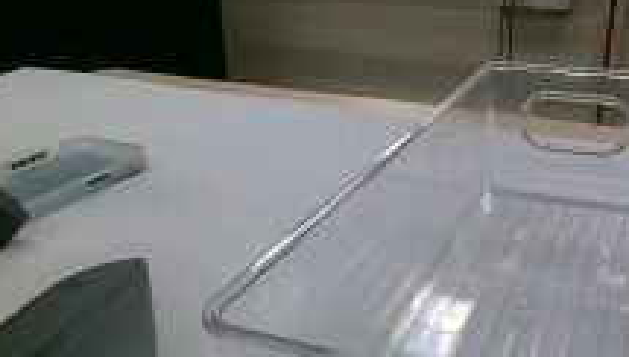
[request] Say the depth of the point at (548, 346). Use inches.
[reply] 9.2 inches
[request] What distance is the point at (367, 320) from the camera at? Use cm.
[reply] 22.5 centimeters
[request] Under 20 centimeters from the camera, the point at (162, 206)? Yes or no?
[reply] no
